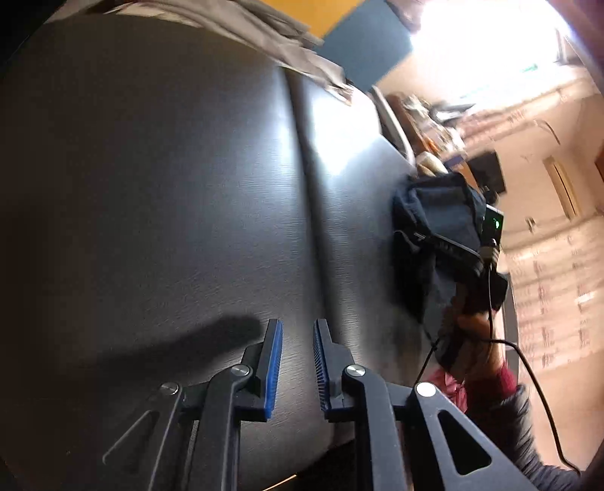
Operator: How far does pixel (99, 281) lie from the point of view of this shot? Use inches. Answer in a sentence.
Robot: In this image, the depth of pixel (99, 281) is roughly 3.1 inches.
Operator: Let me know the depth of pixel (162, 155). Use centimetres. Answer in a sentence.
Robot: From where the picture was taken, pixel (162, 155) is about 11.4 centimetres away.
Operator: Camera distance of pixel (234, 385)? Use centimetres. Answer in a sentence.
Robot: In this image, the depth of pixel (234, 385) is roughly 6.7 centimetres.
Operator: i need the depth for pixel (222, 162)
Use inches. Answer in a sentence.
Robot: Pixel (222, 162) lies at roughly 5.7 inches from the camera.
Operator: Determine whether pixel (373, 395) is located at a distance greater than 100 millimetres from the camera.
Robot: nope
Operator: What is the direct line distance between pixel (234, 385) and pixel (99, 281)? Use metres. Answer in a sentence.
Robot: The vector from pixel (234, 385) to pixel (99, 281) has a length of 0.078 metres.
